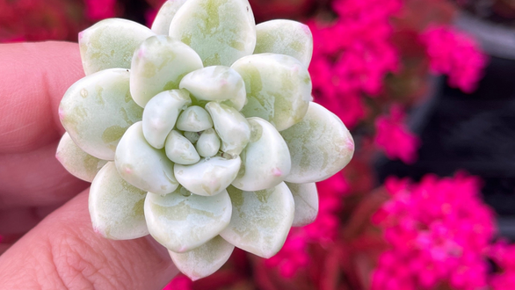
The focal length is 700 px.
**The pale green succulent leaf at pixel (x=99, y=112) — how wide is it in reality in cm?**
I'd estimate 1.6 centimetres.

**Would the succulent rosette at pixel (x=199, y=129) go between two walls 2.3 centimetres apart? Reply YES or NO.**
NO.

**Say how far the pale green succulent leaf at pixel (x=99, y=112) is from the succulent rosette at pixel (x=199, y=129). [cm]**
It's about 1.8 centimetres.

